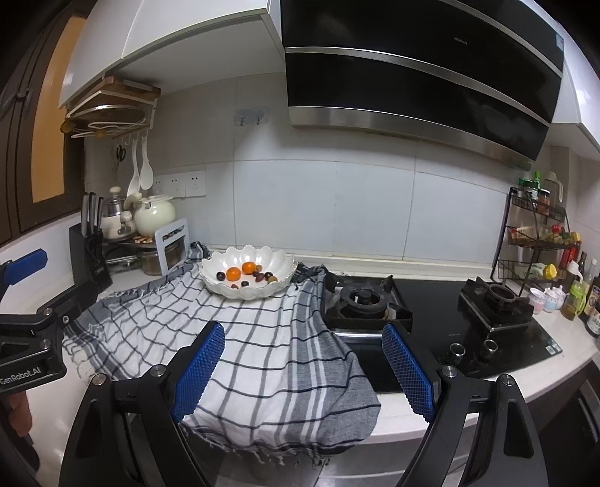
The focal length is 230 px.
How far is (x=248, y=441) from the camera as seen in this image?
0.265 m

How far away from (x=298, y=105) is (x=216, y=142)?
32.3 centimetres

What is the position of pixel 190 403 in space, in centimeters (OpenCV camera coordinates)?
(-4.5, 5.8, 7.1)

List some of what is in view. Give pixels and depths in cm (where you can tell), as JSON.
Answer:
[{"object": "gas hob", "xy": [442, 322], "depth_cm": 49.6}, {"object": "spice rack", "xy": [540, 240]}]

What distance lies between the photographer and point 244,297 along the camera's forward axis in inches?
21.79

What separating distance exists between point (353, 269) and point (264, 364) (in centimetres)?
48.0

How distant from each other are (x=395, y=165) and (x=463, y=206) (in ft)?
0.989

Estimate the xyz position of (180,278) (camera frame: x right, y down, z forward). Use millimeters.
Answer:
(-399, 66, 669)

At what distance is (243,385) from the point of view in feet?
1.118

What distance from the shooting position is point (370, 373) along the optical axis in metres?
0.368

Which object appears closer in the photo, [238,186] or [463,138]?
[463,138]

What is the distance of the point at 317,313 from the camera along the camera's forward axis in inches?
18.95

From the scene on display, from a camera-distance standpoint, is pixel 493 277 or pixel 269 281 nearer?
pixel 269 281

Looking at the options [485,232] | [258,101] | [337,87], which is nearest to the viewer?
[337,87]

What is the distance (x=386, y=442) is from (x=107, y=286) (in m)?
0.880

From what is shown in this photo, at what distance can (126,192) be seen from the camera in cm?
67.7

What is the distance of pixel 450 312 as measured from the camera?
20.94 inches

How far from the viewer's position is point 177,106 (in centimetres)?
61.3
